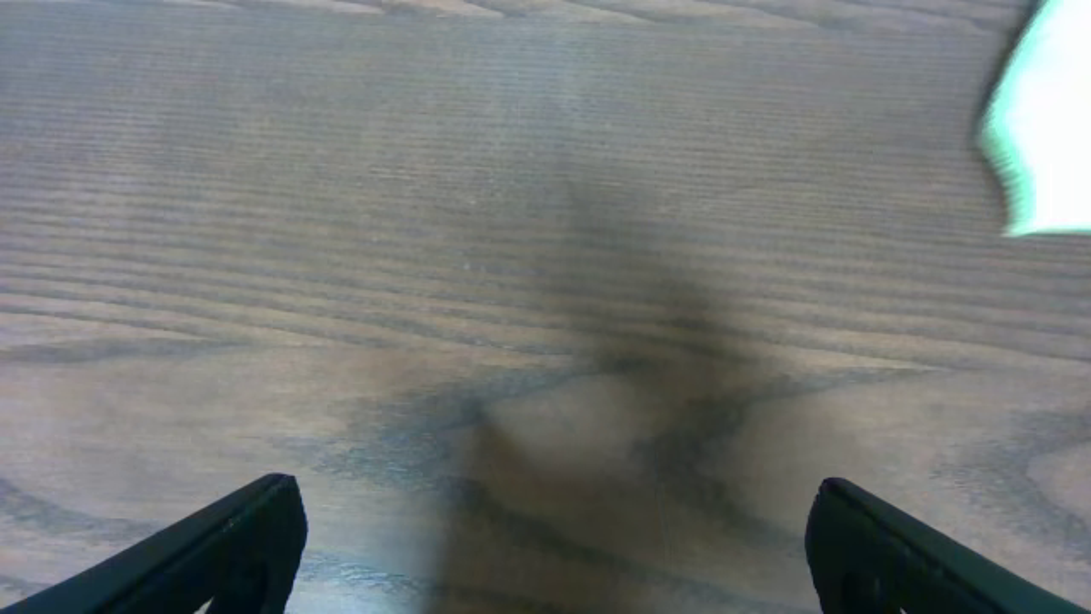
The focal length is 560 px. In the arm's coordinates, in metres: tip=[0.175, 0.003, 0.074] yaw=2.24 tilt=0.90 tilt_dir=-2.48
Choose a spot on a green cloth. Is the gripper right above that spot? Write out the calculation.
Green cloth: pixel (1035, 130)
Spot straight below the gripper: (541, 535)
Gap right in the picture ≈ 0.218 m
Gap up in the picture ≈ 0.167 m
Picture right, in the arm's axes = (cos(yaw), sin(yaw)) = (cos(2.24), sin(2.24)) = (-0.620, 0.784)
Picture up, in the arm's axes = (-sin(yaw), cos(yaw)) = (-0.784, -0.620)
Move = gap right · picture right + gap up · picture up = 0.218 · (-0.620, 0.784) + 0.167 · (-0.784, -0.620) = (-0.266, 0.067) m
Goal = tip + move = (0.175, 0.003) + (-0.266, 0.067) = (-0.091, 0.070) m
Distance to move = √((-0.266)² + 0.067²) = 0.274 m
Lined up (within 0.02 m)? 0.274 ≥ 0.02, so no
